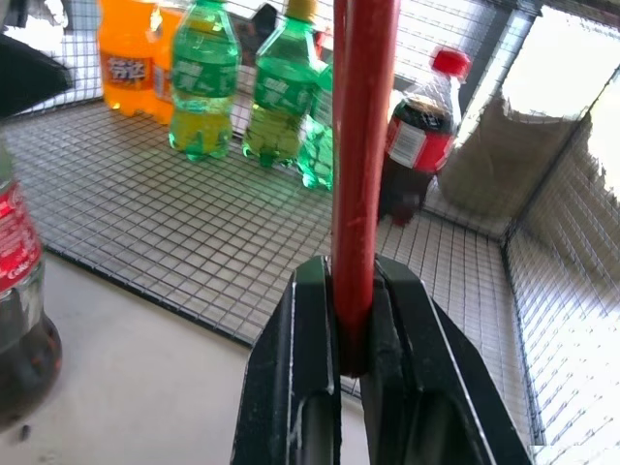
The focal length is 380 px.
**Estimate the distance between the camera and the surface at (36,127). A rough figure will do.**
Roughly 353 mm

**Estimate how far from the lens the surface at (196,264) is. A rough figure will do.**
Roughly 258 mm

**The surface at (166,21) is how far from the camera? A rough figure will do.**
Roughly 356 mm

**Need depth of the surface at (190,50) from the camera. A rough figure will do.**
Roughly 316 mm

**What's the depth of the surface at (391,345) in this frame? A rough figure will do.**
Roughly 64 mm

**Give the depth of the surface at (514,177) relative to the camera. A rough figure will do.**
Roughly 375 mm

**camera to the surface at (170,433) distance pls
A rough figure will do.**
Roughly 173 mm

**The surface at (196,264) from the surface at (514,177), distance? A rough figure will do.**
Roughly 313 mm

